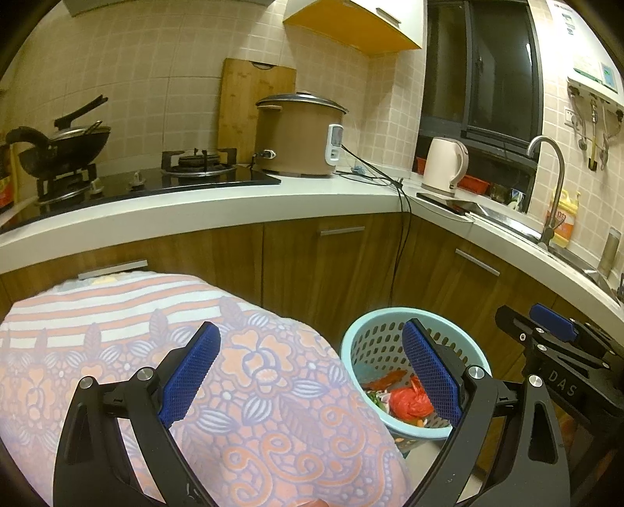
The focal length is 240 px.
**Need depth of the flower-patterned cloth at (156, 324) from the camera. [millimeters]**
242

**Would the basket at (374, 339) be farther from the viewpoint than the point at (392, 76)?**
nope

**Find which of the point at (297, 380) and the point at (332, 360) lies farther from the camera.**
point at (332, 360)

**which one is more distant the point at (483, 116) or the point at (275, 441)**
point at (483, 116)

**how far is the flower-patterned cloth at (156, 324) from the point at (275, 441) in real life
[millimeters]**
195

